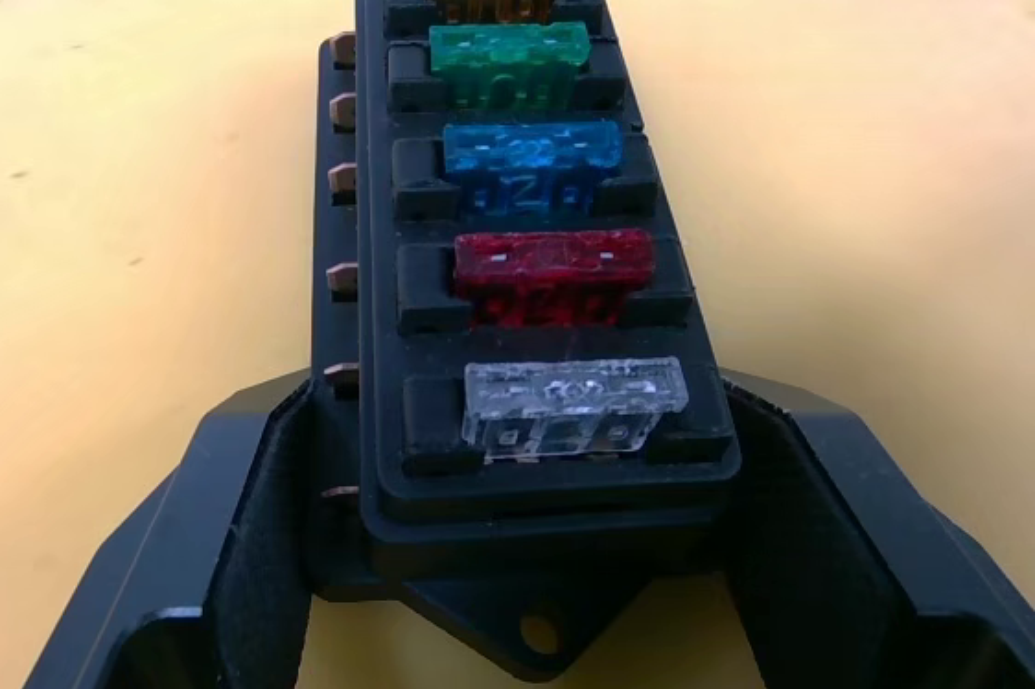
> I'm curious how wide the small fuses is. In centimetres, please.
1.2 cm
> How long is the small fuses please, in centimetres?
2.2 cm
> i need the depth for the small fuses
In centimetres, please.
9.0 cm
